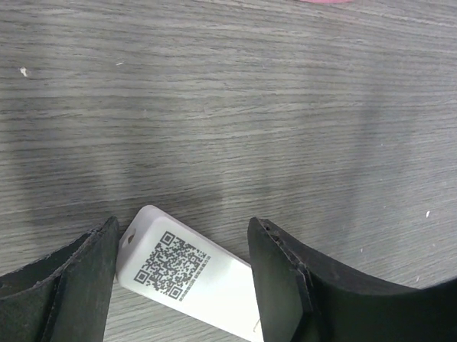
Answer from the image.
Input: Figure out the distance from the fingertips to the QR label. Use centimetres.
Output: 1.7 centimetres
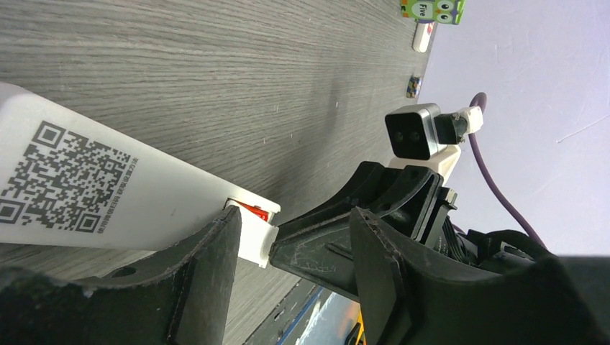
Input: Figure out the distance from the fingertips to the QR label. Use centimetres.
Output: 9.3 centimetres
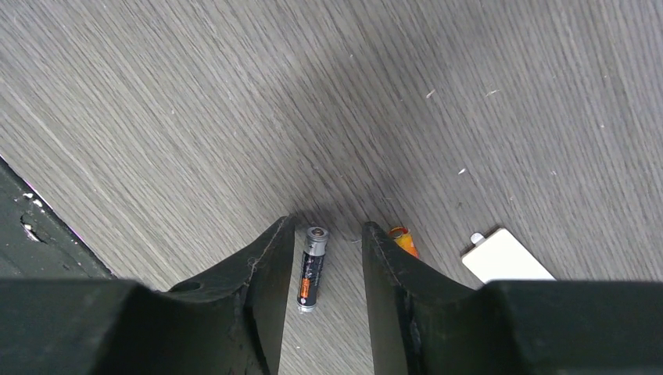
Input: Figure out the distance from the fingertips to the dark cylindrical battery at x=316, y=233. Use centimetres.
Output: 0.6 centimetres
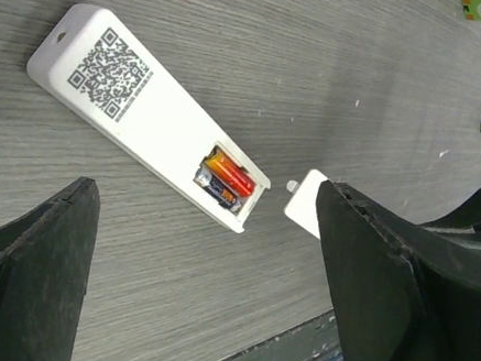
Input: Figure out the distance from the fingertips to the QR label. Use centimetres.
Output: 6.1 centimetres
